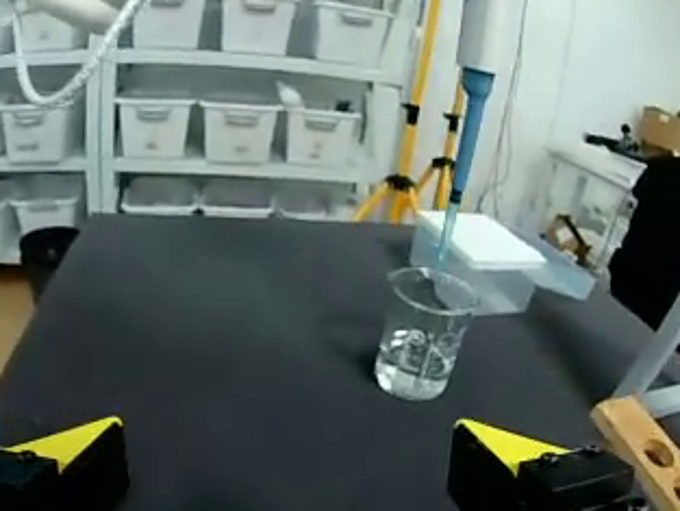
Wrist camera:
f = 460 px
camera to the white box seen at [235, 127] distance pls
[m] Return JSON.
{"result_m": 1.6}
